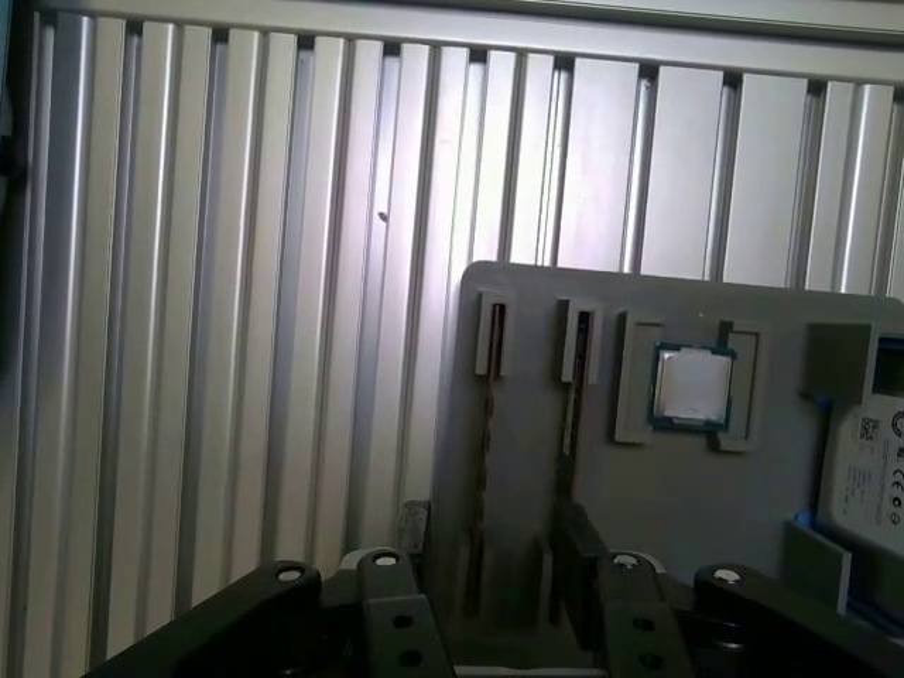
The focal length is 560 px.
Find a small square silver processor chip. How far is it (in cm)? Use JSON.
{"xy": [692, 389], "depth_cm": 24.2}
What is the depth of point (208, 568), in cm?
26.4
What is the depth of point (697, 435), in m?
0.255
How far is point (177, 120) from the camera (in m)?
0.255
